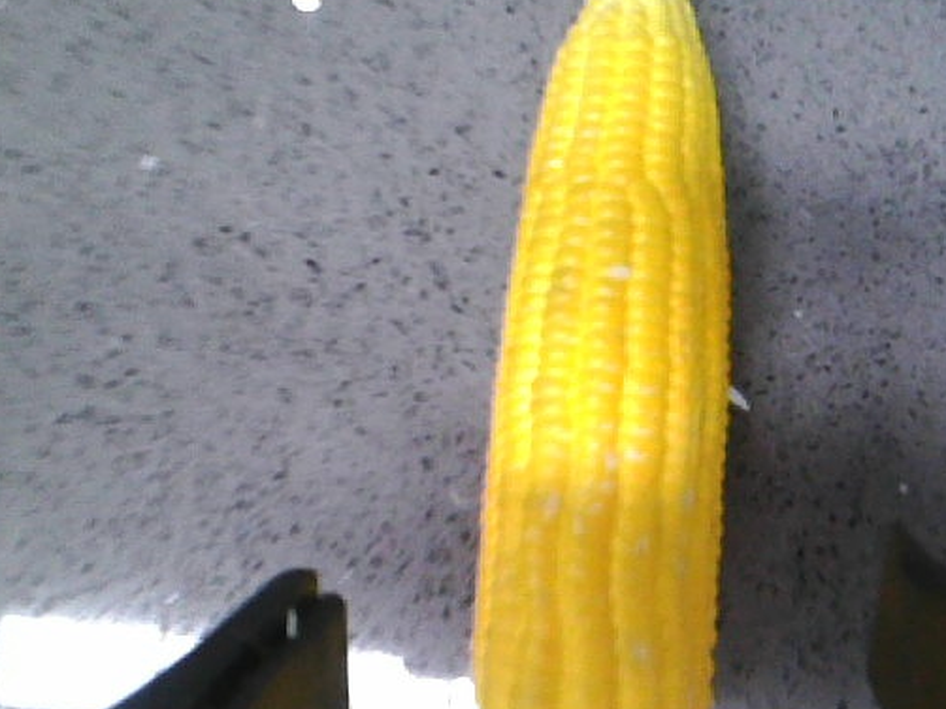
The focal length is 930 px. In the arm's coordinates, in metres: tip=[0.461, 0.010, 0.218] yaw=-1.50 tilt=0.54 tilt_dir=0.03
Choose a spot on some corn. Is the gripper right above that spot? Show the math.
Corn: pixel (603, 483)
Going straight down, the gripper lands at: (603, 604)
Error right in the image ~ 0.000 m
Error up in the image ~ 0.021 m
Image right, in the arm's axes = (cos(yaw), sin(yaw)) = (cos(-1.50), sin(-1.50)) = (0.071, -0.997)
Image up, in the arm's axes = (-sin(yaw), cos(yaw)) = (0.997, 0.071)
Move = error right * image right + error up * image up = 0.000 * (0.071, -0.997) + 0.021 * (0.997, 0.071) = (0.021, 0.001) m
Target = tip + move = (0.461, 0.010) + (0.021, 0.001) = (0.482, 0.011) m
Distance to move = sqrt(0.021**2 + 0.001**2) = 0.021 m
Lined up (within 0.02 m)? 0.021 >= 0.02, so no
